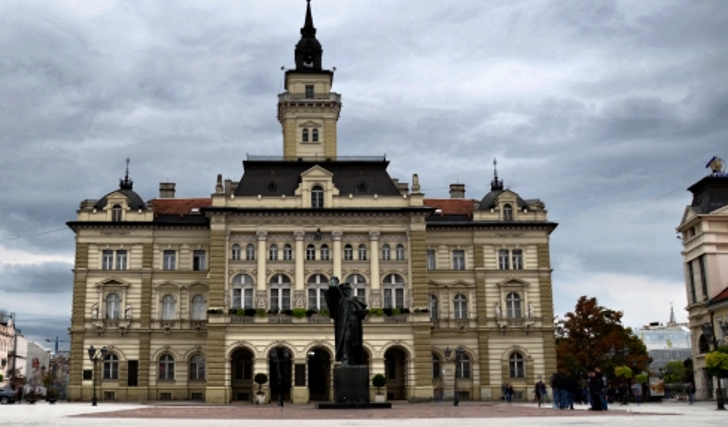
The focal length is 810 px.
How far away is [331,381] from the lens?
55.4 metres

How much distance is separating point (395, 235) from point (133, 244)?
19.4 meters

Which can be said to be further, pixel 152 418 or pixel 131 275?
pixel 131 275

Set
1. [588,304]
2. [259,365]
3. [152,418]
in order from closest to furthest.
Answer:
1. [152,418]
2. [259,365]
3. [588,304]

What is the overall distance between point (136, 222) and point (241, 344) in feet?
43.6

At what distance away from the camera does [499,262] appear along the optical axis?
202 feet

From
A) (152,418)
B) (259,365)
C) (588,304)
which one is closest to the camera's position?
(152,418)

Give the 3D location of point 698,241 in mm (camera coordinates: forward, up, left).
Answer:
(64934, -2200, -25831)

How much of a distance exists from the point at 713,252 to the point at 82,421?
5309 cm

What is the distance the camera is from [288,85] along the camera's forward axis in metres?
67.5

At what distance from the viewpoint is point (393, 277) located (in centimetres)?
5703

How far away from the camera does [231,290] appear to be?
56.0m

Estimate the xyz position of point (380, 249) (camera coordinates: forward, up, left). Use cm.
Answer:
(5691, -250, -112)

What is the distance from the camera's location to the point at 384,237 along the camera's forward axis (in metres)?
57.3

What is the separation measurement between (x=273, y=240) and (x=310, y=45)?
20.7 m

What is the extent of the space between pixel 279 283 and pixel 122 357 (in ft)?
42.3

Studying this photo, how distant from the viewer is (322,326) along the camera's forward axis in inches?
2103

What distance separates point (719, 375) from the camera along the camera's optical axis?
137ft

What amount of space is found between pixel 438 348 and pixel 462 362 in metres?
1.99

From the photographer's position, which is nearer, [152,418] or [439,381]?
[152,418]

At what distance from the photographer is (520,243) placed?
2433 inches

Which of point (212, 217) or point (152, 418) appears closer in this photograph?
point (152, 418)

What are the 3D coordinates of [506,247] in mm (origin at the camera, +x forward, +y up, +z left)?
(61698, -2568, -10641)
